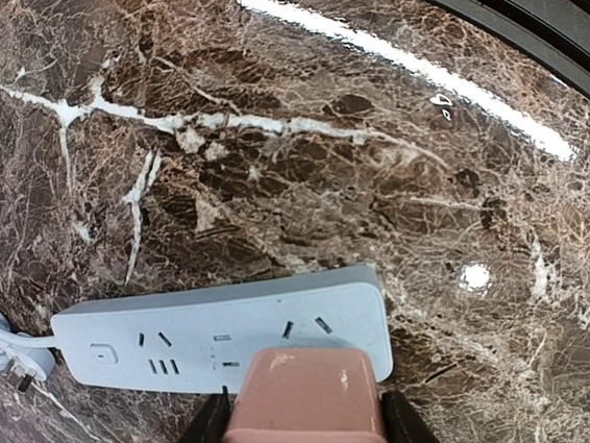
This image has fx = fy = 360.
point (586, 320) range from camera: 0.131 meters
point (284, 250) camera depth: 0.154 meters
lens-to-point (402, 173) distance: 0.138 meters
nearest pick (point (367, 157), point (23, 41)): Point (367, 157)
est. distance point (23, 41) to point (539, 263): 0.315 meters
